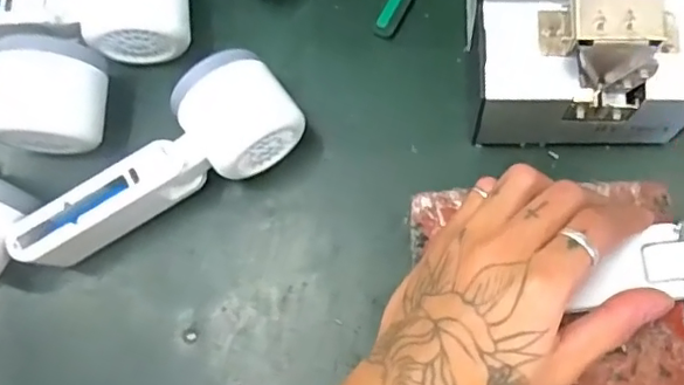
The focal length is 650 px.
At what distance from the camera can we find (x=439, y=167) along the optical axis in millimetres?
405

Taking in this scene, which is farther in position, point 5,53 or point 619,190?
point 5,53

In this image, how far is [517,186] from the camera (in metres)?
0.308

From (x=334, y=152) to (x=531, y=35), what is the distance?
0.475 feet

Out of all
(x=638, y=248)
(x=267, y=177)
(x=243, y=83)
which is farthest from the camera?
(x=267, y=177)

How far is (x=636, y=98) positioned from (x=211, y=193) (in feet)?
0.839

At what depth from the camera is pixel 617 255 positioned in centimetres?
31.8

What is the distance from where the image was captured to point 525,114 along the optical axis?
0.392 metres

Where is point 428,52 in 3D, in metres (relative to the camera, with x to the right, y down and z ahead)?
(0.057, -0.091, 0.423)

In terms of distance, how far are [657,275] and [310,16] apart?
272 millimetres

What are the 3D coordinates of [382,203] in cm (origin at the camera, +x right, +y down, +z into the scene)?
(2.7, 0.7, 40.3)

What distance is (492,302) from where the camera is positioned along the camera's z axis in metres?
0.277

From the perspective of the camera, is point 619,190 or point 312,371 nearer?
point 619,190

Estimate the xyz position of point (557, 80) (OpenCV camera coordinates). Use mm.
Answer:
(112, -58, 327)

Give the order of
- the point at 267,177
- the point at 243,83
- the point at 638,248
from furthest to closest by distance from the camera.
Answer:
the point at 267,177, the point at 243,83, the point at 638,248

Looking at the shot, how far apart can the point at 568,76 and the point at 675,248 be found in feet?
0.349

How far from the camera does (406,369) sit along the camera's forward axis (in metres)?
0.295

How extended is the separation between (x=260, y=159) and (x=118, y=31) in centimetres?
10.9

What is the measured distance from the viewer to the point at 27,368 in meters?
0.412

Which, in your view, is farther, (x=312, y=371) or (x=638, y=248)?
(x=312, y=371)

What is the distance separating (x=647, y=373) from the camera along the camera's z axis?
323 millimetres

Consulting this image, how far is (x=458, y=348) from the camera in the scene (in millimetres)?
285

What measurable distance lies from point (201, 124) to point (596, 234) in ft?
0.732
